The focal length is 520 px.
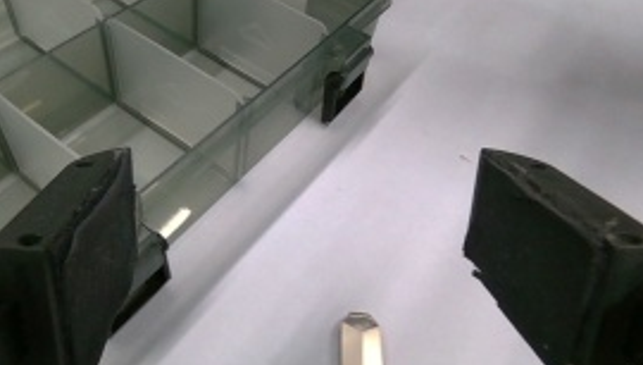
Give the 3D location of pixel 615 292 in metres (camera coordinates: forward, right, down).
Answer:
(0.075, 0.040, 0.015)

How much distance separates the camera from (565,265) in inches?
3.16

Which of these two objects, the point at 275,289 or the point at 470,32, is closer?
the point at 275,289

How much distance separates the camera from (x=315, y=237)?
18.4 cm

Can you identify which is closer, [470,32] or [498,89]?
[498,89]

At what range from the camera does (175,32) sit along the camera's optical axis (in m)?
0.212

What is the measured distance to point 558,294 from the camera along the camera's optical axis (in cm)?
8.2

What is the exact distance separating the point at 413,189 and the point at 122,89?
0.120 meters

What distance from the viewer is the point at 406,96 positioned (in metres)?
0.241

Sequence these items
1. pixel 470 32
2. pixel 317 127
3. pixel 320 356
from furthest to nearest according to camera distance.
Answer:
pixel 470 32 → pixel 317 127 → pixel 320 356

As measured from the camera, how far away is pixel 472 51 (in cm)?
27.1

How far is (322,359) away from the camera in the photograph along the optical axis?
6.22 inches

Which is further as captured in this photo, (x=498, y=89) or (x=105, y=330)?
(x=498, y=89)

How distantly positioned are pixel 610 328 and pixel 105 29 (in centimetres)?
16.9

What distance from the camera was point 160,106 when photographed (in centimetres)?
19.0

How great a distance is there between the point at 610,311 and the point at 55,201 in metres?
0.083

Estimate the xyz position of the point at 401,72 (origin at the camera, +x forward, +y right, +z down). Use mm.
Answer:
(250, 37, -52)

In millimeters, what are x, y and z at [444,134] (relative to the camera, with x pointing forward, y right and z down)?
(229, 52, -21)

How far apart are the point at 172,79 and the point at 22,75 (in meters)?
0.047

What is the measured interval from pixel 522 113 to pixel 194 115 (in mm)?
153

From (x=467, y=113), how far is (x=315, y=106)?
71mm

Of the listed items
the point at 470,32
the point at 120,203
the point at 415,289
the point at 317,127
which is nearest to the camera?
the point at 120,203

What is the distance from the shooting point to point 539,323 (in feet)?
0.285
